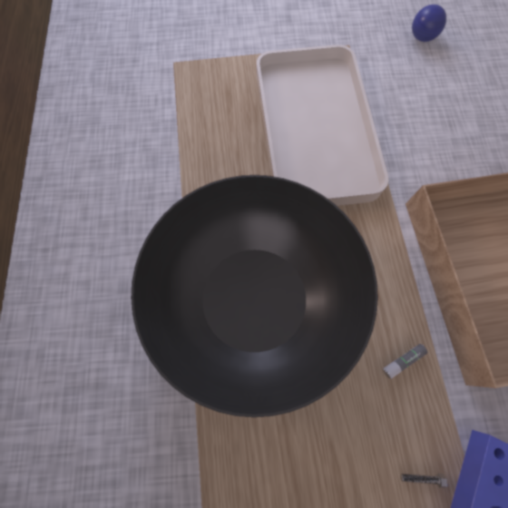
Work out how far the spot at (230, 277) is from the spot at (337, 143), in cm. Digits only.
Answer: 20
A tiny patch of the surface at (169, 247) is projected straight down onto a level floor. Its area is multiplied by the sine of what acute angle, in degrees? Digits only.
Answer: 27
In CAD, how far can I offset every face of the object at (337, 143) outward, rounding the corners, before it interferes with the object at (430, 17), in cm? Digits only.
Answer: 9
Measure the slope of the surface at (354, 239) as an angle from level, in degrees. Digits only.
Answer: 84
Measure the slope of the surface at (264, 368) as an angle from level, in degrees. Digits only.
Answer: 39
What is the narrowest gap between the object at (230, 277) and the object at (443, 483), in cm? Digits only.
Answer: 11
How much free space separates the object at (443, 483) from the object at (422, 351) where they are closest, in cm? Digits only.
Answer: 8
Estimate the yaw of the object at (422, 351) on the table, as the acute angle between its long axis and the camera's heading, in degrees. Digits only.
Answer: 60
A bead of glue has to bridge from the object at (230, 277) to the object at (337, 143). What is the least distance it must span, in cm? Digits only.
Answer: 2
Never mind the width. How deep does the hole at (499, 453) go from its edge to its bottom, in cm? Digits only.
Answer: 1
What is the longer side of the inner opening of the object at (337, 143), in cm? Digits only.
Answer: 20
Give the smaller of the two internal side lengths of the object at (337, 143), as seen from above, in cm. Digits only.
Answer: 11
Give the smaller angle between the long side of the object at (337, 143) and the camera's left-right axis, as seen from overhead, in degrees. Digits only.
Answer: 83
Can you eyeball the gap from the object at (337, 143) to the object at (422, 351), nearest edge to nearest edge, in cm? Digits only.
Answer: 15
